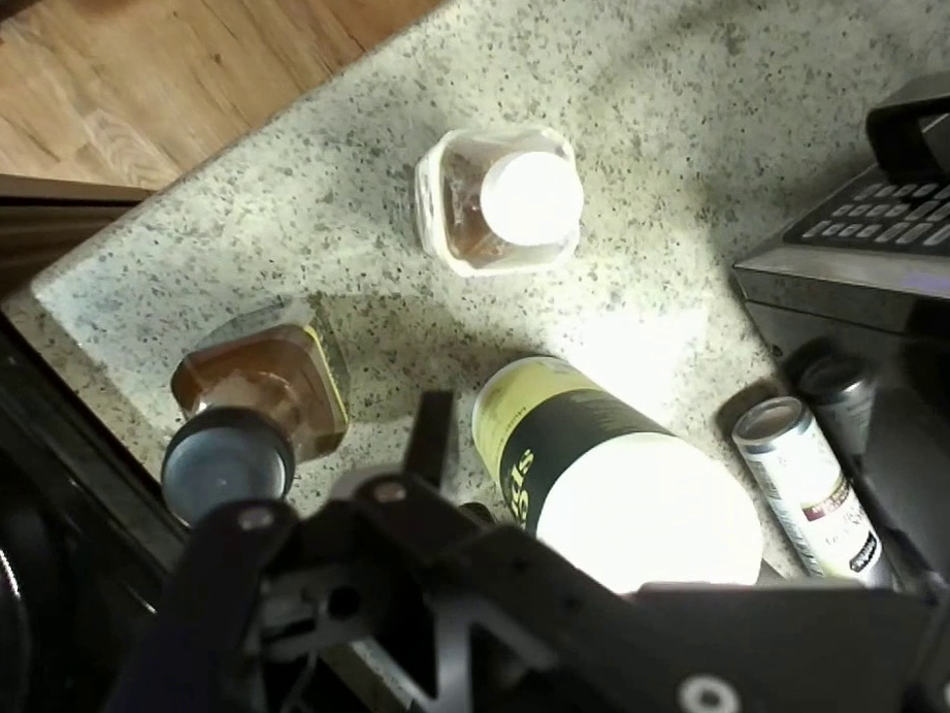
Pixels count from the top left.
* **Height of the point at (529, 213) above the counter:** 9 in.
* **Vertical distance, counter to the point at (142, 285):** 0 in.
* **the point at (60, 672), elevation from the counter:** 2 in.
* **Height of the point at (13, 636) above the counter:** 2 in.
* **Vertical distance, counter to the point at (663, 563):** 8 in.
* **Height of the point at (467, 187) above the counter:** 7 in.
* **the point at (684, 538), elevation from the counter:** 8 in.
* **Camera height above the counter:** 18 in.
